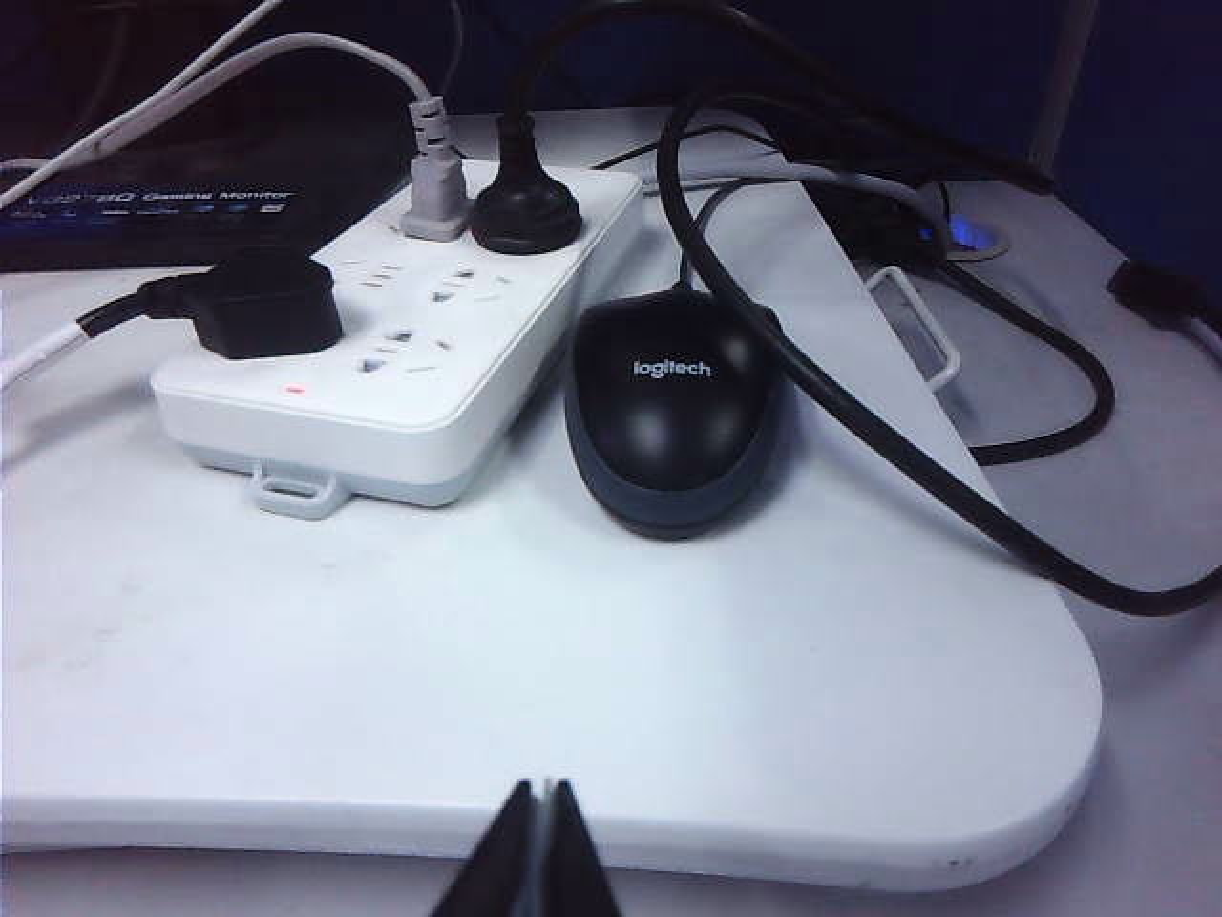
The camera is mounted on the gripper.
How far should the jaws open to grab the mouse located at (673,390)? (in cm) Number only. 5.6
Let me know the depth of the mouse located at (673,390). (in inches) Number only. 8.5
